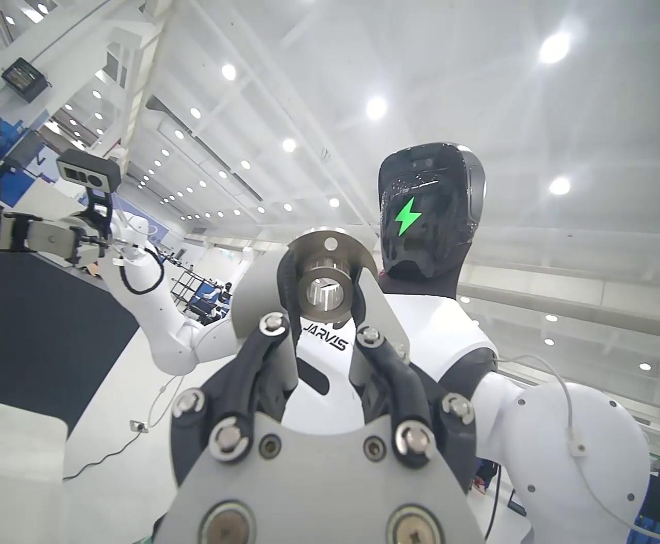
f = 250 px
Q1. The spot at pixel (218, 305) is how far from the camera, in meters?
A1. approx. 5.730 meters

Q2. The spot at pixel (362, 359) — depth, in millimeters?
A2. approx. 85 millimeters

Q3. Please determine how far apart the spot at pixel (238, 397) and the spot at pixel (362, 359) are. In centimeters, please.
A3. approx. 4.2 centimeters

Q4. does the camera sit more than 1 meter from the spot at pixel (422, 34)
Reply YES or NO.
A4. YES

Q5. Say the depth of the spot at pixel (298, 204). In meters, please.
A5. approx. 7.298 meters

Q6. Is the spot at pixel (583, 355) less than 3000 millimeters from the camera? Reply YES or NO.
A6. NO

